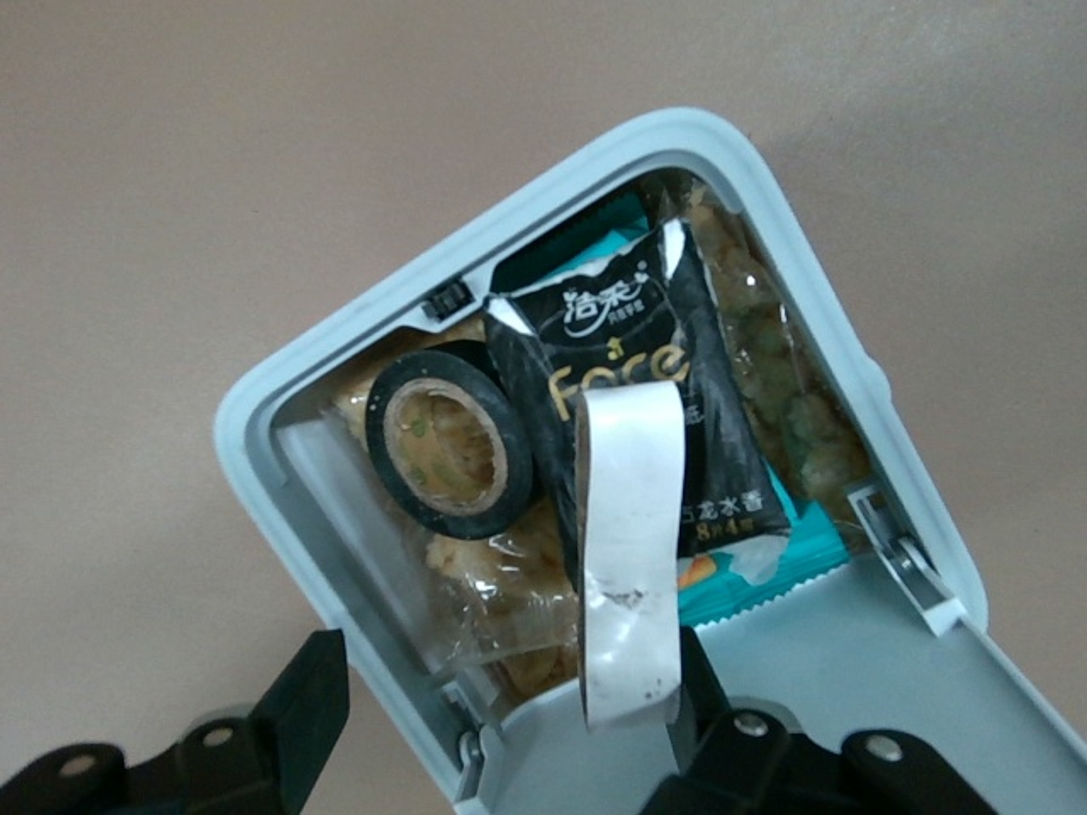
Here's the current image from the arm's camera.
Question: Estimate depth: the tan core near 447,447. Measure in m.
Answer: 0.182 m.

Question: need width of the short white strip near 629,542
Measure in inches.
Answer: 0.7 in.

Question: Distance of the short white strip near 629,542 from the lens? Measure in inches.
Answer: 5.0 in.

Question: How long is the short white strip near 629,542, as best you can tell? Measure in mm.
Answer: 68 mm.

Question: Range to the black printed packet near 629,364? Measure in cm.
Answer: 14.4 cm.

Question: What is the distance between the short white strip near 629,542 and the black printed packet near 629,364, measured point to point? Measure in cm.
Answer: 4.0 cm.

